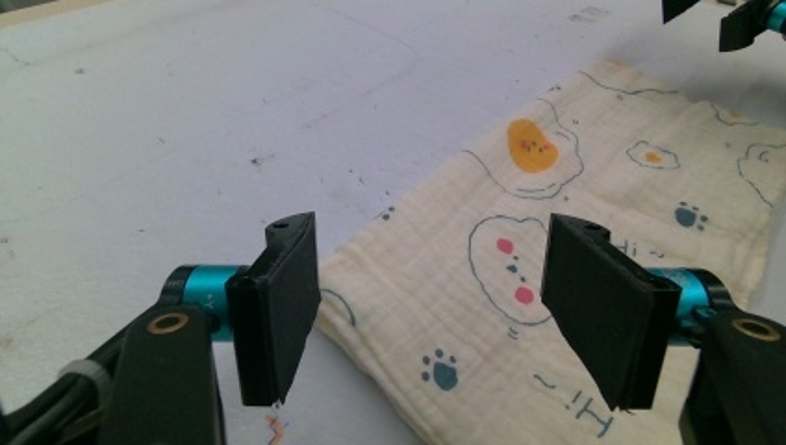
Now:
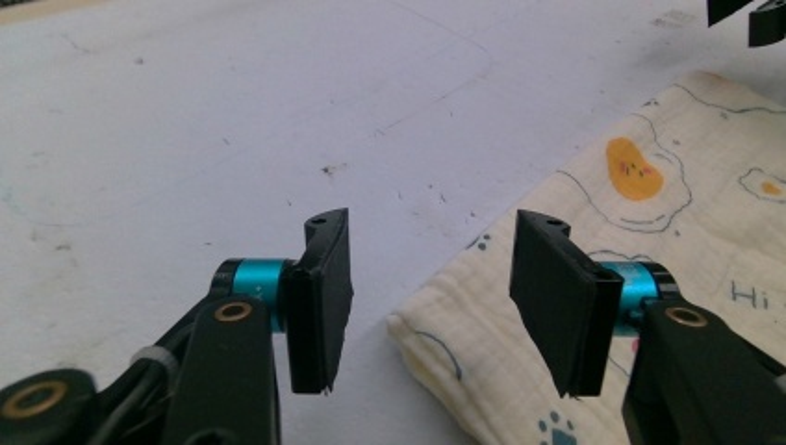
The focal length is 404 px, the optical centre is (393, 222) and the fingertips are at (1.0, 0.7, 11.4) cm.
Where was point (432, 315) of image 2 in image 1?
[334, 274]
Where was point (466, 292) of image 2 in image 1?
[368, 255]
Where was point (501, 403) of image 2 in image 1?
[389, 343]
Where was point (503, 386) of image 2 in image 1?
[392, 329]
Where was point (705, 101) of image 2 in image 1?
[604, 84]
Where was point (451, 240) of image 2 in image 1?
[365, 215]
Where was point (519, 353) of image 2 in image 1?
[412, 303]
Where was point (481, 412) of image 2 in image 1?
[372, 352]
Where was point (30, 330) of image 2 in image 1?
out of view
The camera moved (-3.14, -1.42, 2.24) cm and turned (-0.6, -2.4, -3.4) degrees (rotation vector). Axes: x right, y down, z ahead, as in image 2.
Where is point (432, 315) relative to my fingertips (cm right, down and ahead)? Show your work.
Match in image 1: (334, 274)
Lens distortion: small
Corrected for the turn = (334, 274) rotated by (0.6, 2.4, 3.4) degrees = (348, 266)
Disparity in x = 348 - 432 = -84 px
Pixels from centre = 348 - 393 = -45 px
Depth = (focal length × move right - pixels from centre × move ahead) / disparity = (404 × (-3.14) - (-45) × 2.24) / (-84) = (-1268.56 - (-100.8)) / (-84) = -1167.76 / (-84) = 13.9 cm
Right of the camera = (x - centre x) × depth / focal length = (432 - 393) × 13.9 / 404 = 1.3 cm
Down from the camera = (y - centre y) × depth / focal length = (315 - 222) × 13.9 / 404 = 3.2 cm
Offset = (right, down, depth) - fingertips = (1.3, 3.2, 13.9) - (1.0, 0.7, 11.4) = (0.3, 2.5, 2.5) cm
Between the fingers? no
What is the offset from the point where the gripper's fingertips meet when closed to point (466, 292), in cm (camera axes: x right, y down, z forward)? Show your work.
Match in image 1: (368, 255)
Lens distortion: small
Corrected for the turn = (368, 255) rotated by (0.6, 2.4, 3.4) degrees = (383, 250)
Disparity in x = 383 - 466 = -83 px
Pixels from centre = 383 - 393 = -10 px
Depth = (focal length × move right - pixels from centre × move ahead) / disparity = (404 × (-3.14) - (-10) × 2.24) / (-83) = (-1268.56 - (-22.4)) / (-83) = -1246.16 / (-83) = 15.0 cm
Right of the camera = (x - centre x) × depth / focal length = (466 - 393) × 15.0 / 404 = 2.7 cm
Down from the camera = (y - centre y) × depth / focal length = (292 - 222) × 15.0 / 404 = 2.6 cm
Offset = (right, down, depth) - fingertips = (2.7, 2.6, 15.0) - (1.0, 0.7, 11.4) = (1.7, 1.9, 3.6) cm
Between the fingers? no
